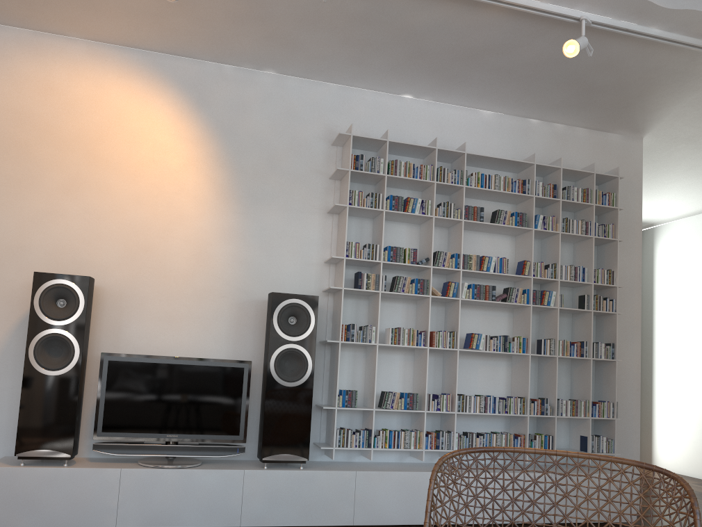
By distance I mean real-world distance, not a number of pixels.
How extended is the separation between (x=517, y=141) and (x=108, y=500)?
11.5ft

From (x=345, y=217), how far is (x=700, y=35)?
7.13ft

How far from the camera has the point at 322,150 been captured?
4090 millimetres

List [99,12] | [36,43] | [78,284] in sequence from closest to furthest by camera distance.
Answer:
[78,284], [99,12], [36,43]

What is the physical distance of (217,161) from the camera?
390 cm

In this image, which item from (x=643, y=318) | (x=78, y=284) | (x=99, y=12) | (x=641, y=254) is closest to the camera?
(x=78, y=284)

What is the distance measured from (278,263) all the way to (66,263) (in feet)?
4.05

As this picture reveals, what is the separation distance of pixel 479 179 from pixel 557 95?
29.8 inches

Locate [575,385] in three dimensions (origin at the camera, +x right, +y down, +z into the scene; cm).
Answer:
(158, 86, 426)

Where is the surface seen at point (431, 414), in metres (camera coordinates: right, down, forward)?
(0.53, 1.00, 4.01)

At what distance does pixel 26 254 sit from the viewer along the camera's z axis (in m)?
3.53

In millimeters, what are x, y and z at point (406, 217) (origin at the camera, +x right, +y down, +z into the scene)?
(363, -297, 4020)

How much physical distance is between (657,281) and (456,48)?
4673 mm

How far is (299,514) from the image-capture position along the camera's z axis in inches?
132

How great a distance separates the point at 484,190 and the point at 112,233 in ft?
7.76

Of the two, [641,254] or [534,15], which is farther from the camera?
[641,254]

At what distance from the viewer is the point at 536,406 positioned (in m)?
3.98

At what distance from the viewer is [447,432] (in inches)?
151

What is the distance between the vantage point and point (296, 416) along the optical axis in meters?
3.46

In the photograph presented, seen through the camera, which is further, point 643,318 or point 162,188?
point 643,318

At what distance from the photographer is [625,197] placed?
467 cm

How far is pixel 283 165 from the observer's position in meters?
4.01
